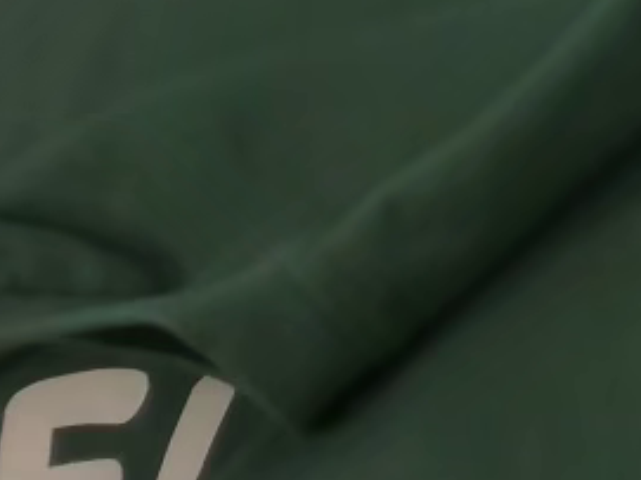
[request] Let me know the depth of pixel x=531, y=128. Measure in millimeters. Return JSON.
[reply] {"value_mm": 295}
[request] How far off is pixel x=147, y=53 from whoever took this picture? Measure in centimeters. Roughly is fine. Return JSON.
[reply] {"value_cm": 37}
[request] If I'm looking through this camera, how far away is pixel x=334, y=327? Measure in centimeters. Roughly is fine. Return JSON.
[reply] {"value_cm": 30}
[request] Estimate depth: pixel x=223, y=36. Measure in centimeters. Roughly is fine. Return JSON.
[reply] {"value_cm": 36}
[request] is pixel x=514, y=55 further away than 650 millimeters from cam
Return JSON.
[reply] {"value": false}
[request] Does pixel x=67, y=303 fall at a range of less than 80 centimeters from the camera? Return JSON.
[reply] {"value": true}
